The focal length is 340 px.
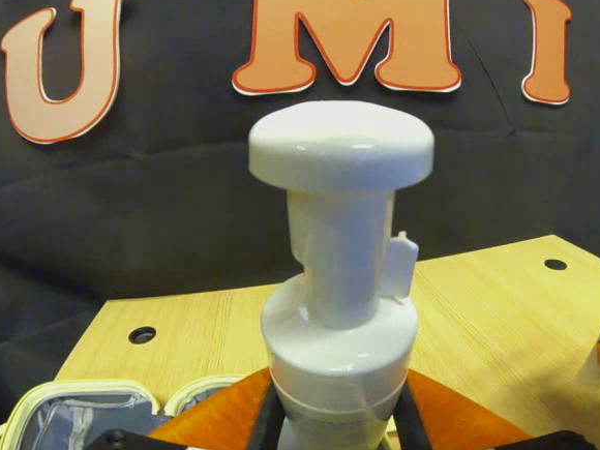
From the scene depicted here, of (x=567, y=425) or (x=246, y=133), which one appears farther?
(x=246, y=133)

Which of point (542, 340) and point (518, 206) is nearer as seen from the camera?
point (542, 340)

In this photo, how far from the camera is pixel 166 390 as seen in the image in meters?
0.37

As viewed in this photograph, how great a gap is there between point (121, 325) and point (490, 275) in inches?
28.52

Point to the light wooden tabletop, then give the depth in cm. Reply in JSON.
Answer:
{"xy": [497, 341], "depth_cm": 40.3}

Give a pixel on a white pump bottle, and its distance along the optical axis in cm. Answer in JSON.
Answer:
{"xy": [338, 310], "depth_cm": 8.4}

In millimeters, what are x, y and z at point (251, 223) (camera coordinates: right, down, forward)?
(-83, -2, 560)

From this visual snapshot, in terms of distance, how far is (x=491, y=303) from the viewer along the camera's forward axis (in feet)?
1.61

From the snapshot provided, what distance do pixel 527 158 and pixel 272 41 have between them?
576mm

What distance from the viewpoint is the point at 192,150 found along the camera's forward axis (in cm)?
48.2

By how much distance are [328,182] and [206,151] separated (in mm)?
467

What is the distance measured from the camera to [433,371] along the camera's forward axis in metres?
0.38

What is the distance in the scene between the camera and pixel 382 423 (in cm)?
10.6

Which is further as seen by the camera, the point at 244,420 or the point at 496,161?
the point at 496,161

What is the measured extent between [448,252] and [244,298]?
1.467 ft

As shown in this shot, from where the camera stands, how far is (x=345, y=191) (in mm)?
63

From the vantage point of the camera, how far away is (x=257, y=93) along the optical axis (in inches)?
17.68

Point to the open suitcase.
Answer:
(67,419)

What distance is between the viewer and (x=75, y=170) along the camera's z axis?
45.7 cm

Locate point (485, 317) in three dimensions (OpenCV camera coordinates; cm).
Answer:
(30.7, 17.6, 46.4)
